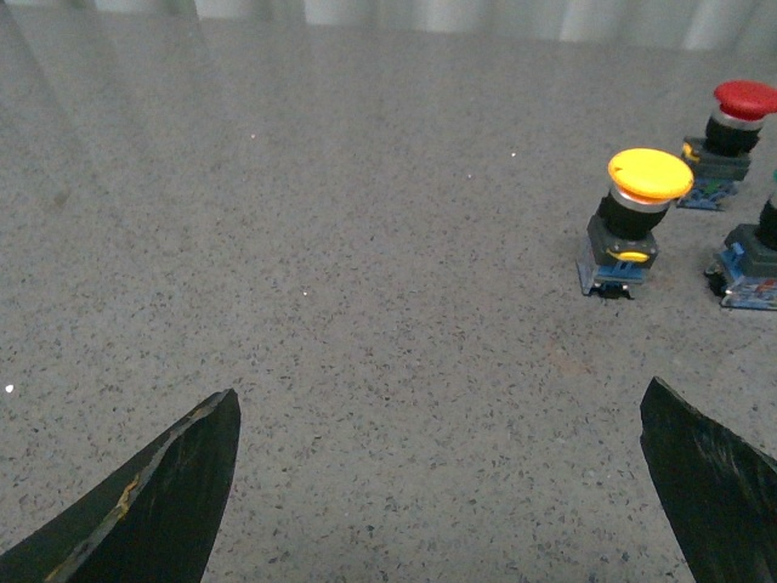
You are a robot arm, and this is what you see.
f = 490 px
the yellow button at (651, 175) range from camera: 227 mm
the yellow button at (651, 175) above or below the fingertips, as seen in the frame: above
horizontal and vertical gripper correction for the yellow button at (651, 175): right by 115 mm, up by 6 mm
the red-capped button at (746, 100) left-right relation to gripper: right
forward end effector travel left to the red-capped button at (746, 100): 227 mm
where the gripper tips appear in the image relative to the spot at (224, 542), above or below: above
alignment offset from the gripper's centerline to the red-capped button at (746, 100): right by 204 mm, up by 29 mm
